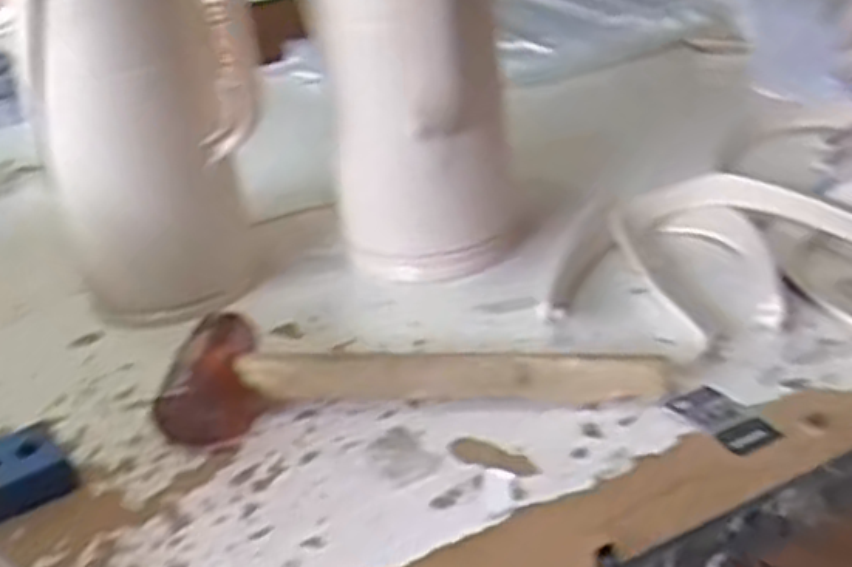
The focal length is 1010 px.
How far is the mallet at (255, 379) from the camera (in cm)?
59.9
